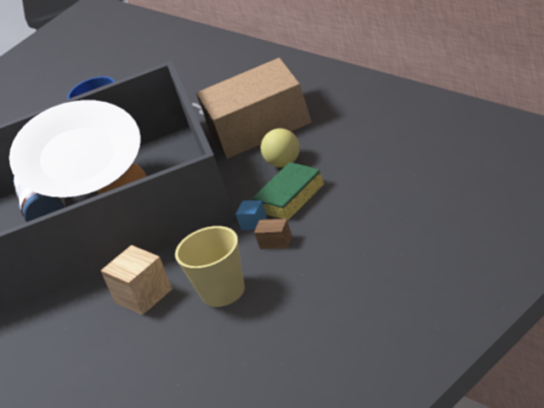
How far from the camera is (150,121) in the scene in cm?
260.2

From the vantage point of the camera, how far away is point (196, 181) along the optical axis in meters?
2.334

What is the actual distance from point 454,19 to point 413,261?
493 mm

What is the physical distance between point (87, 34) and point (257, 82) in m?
0.551

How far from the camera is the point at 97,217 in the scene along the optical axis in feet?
7.625

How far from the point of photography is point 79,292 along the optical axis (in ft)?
7.719

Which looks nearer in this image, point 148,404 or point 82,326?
point 148,404

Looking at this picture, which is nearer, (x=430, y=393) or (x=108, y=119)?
(x=430, y=393)

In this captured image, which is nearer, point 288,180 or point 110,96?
point 288,180

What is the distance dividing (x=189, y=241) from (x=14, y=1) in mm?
3017

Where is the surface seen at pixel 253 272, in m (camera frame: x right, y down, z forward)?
(-0.025, 0.094, 2.280)

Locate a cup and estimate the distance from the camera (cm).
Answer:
[212,264], 218.3 cm

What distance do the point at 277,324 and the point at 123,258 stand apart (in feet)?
0.824

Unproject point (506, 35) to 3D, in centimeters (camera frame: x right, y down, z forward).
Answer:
(34.8, -25.1, 246.9)

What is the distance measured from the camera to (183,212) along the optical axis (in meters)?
2.355

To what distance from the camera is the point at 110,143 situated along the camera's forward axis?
2475mm

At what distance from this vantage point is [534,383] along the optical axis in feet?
9.792

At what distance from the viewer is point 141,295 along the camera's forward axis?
2.261m
